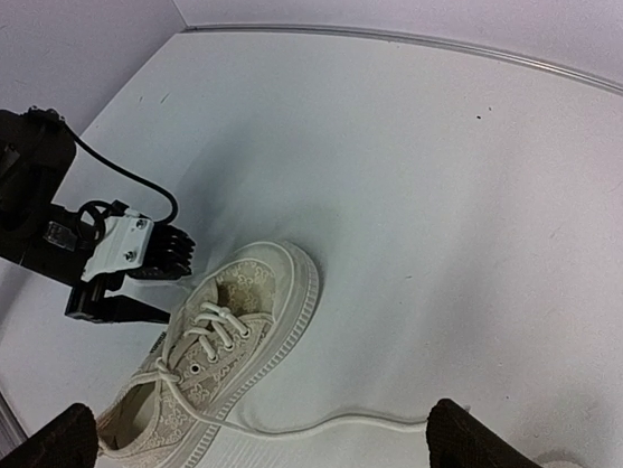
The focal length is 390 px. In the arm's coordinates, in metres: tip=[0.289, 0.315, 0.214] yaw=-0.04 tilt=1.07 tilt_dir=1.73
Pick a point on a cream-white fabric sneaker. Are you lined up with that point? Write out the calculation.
Cream-white fabric sneaker: pixel (249, 310)
Where the gripper would land, going straight down: (360, 440)
Gap right in the image ≈ -0.079 m
Gap up in the image ≈ 0.112 m
Image right, in the arm's axes = (cos(yaw), sin(yaw)) = (cos(-0.04), sin(-0.04)) = (0.999, -0.040)
Image up, in the arm's axes = (-sin(yaw), cos(yaw)) = (0.040, 0.999)
Move = gap right * image right + gap up * image up = -0.079 * (0.999, -0.040) + 0.112 * (0.040, 0.999) = (-0.074, 0.115) m
New position = tip + move = (0.289, 0.315) + (-0.074, 0.115) = (0.215, 0.430) m
Length of the move = sqrt((-0.074)^2 + 0.115^2) = 0.137 m
Lined up (within 0.02 m)? 0.137 >= 0.02, so no
